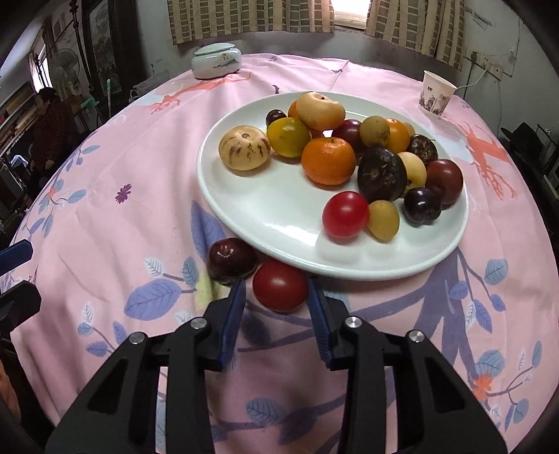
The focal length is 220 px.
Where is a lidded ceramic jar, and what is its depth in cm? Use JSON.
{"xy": [217, 59], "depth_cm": 38.8}
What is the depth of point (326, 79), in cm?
37.2
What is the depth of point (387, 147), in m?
0.164
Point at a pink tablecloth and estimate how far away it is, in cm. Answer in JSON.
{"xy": [146, 195], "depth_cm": 19.1}
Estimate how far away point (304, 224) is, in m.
0.156
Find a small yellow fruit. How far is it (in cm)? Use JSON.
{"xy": [383, 219], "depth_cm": 13.1}
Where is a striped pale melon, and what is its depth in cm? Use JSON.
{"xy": [244, 147], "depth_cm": 16.6}
